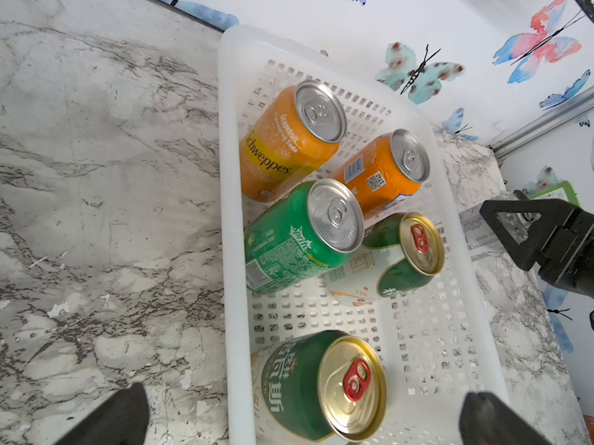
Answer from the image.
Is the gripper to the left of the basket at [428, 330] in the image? Yes
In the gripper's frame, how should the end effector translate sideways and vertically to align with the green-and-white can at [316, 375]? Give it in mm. Move the gripper 7 millimeters right and 70 millimeters down.
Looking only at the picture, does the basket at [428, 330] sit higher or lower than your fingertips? The basket at [428, 330] is higher in the picture.
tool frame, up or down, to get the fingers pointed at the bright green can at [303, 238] To aim directly at the bright green can at [303, 238], the end effector must shift, in its own frame, down.
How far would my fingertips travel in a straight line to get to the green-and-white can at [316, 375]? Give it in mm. 97 millimeters from the fingertips.
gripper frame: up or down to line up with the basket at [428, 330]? For pointing at the basket at [428, 330], the required vertical shift in the end effector's frame is down.
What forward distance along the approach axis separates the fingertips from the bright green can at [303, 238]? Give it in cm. 13.5 centimeters or so.
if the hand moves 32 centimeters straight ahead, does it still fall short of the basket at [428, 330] No
